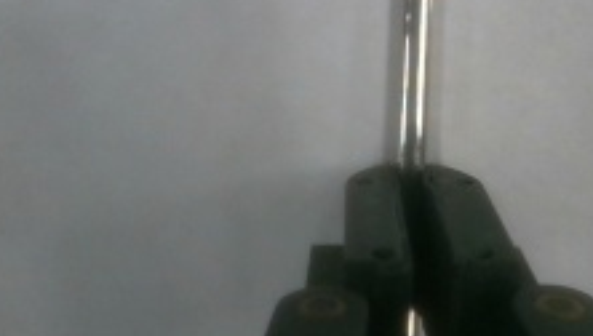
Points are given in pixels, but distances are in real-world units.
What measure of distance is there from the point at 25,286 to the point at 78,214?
1.8 centimetres

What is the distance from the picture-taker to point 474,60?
10.1 centimetres

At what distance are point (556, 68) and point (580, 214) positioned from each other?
29mm

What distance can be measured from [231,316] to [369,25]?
61mm

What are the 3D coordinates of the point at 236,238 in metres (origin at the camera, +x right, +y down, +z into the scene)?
(-0.011, 0.013, 0.111)

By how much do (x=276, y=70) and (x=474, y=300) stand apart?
5.4 cm

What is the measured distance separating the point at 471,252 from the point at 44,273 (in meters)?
0.082

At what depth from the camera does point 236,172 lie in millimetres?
108

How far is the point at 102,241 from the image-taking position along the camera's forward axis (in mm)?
112

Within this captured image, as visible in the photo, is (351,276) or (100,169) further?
(100,169)

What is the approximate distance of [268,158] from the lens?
0.350ft

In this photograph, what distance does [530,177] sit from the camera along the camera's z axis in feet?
0.346

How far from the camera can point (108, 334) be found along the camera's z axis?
0.117 meters

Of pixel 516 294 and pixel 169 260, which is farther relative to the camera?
pixel 169 260

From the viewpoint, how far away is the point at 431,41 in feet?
0.329

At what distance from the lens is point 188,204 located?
10.9cm

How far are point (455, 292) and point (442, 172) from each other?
3.4 cm

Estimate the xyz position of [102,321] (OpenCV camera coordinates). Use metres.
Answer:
(-0.037, 0.030, 0.116)

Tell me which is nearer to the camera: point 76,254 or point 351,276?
point 351,276

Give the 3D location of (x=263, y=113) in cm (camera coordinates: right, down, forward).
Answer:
(-0.6, -1.0, 10.5)

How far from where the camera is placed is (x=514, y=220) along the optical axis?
108mm
